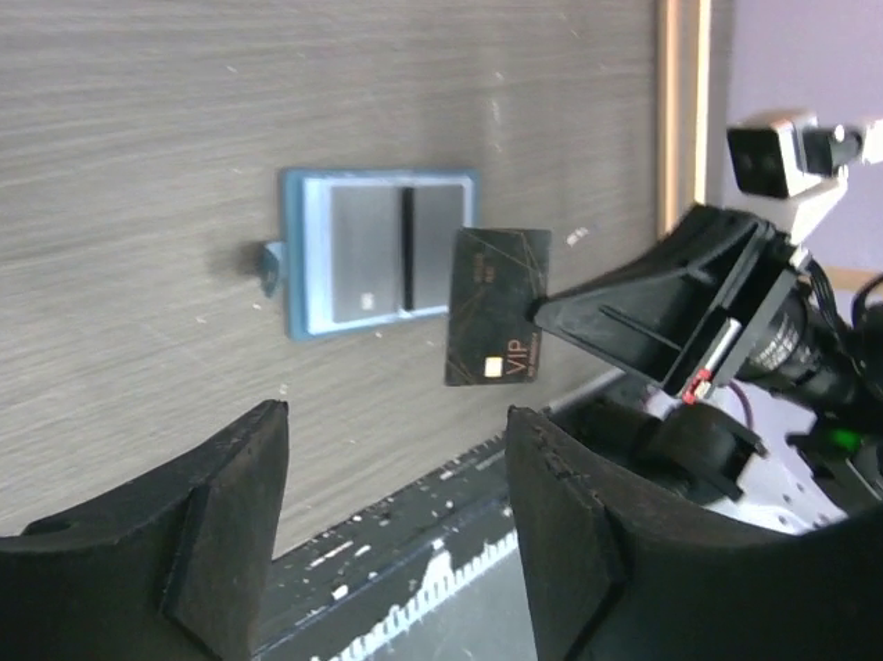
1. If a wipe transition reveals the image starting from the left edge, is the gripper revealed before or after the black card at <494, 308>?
before
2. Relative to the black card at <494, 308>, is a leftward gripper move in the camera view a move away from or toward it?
away from
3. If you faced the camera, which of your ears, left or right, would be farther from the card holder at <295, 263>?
left
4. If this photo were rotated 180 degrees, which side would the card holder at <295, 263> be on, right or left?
right
